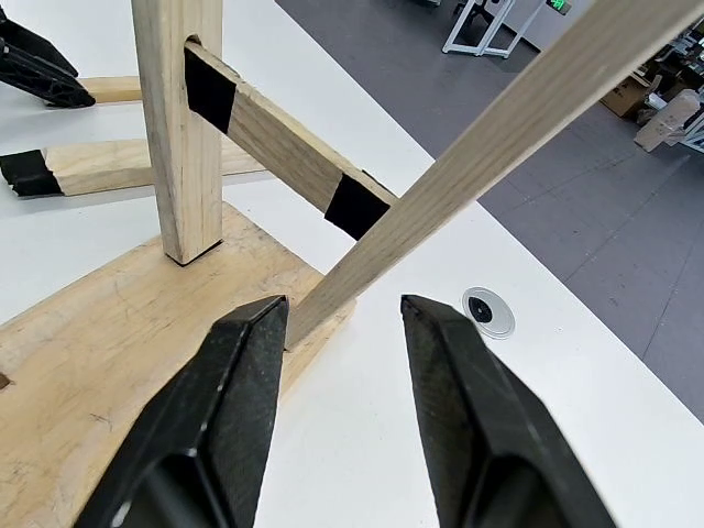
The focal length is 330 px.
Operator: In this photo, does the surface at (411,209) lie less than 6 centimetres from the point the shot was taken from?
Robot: no
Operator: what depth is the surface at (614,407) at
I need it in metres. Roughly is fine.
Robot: 0.31 metres from the camera.
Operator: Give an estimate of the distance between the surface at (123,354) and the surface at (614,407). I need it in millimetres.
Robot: 396 millimetres
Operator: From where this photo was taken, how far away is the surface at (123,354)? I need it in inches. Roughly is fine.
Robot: The depth is 8 inches.
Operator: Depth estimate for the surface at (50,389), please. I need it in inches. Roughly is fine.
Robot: The surface at (50,389) sits about 7 inches away.
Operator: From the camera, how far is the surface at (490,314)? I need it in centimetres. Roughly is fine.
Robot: About 32 centimetres from the camera.
